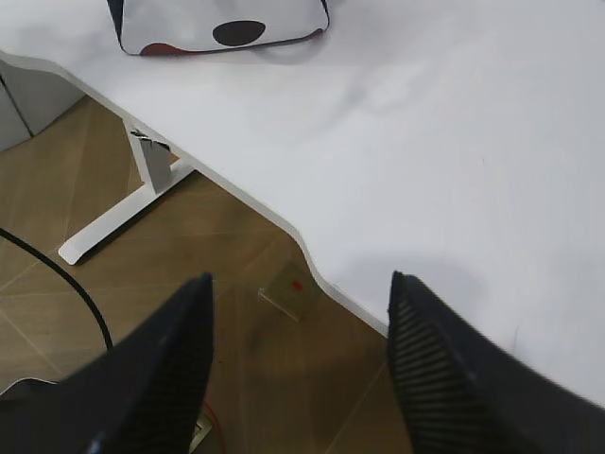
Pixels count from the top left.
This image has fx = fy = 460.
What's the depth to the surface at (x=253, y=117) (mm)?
452 mm
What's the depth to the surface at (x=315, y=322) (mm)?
1172 mm
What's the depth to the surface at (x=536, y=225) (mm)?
397 mm
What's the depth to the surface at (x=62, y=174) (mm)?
1405 mm
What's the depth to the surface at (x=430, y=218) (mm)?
394 mm
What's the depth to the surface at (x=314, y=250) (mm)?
368 mm
